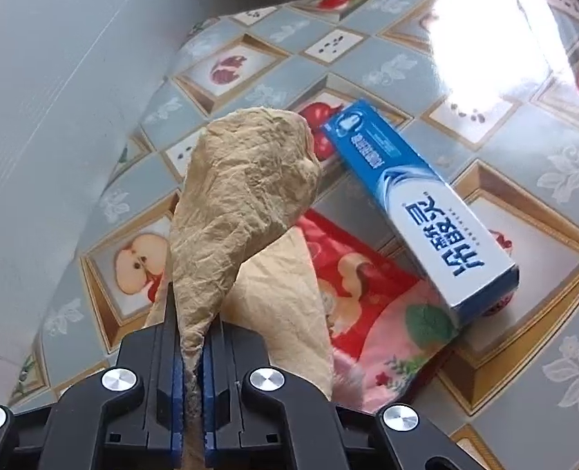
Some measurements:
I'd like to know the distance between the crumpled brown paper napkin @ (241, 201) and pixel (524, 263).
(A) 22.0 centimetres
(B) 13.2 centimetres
A
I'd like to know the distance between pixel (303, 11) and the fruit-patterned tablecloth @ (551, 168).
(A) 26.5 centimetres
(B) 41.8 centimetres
B
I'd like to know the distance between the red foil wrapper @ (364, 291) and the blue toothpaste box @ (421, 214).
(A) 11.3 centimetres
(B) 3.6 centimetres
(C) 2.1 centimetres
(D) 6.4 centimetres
D
